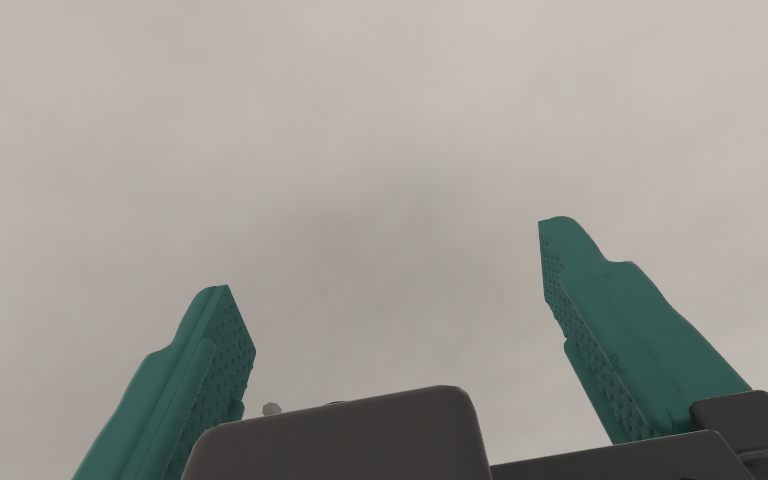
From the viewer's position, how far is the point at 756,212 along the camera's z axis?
27.0cm

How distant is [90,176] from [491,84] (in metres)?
0.169

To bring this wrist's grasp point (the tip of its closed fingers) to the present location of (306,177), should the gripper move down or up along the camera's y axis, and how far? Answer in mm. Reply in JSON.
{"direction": "up", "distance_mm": 43}

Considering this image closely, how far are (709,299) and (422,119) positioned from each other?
0.220m

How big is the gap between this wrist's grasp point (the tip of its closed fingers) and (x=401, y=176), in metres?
0.082

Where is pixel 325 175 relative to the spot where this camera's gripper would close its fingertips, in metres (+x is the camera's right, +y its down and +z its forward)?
(-0.027, -0.044, 0.062)

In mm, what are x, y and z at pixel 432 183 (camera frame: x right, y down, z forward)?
(22, -26, 230)

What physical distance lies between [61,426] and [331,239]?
0.627ft

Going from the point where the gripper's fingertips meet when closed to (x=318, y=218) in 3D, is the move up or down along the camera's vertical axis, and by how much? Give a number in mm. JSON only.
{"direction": "up", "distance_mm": 26}

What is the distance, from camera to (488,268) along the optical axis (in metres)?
0.263

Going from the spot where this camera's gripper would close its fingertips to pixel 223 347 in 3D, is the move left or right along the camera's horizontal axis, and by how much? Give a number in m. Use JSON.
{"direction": "left", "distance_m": 0.047}

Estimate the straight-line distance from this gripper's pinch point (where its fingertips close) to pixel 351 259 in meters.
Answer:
0.091

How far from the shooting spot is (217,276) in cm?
24.0

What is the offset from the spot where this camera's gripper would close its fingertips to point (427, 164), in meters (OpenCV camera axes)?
(0.018, -0.049, 0.067)

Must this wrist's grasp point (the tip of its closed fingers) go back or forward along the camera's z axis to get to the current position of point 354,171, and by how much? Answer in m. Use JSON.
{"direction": "forward", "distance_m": 0.063}

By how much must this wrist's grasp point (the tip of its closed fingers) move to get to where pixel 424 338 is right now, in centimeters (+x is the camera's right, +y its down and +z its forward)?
(2.2, 4.0, 12.7)

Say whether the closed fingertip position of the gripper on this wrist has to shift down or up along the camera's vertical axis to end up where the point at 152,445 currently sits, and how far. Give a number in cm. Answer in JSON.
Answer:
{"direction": "down", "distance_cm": 2.6}

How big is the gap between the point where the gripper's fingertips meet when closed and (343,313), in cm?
11.3

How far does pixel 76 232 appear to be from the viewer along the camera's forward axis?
0.711 feet

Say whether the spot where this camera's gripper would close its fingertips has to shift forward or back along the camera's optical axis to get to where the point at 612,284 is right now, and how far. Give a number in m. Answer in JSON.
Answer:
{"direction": "back", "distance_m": 0.045}
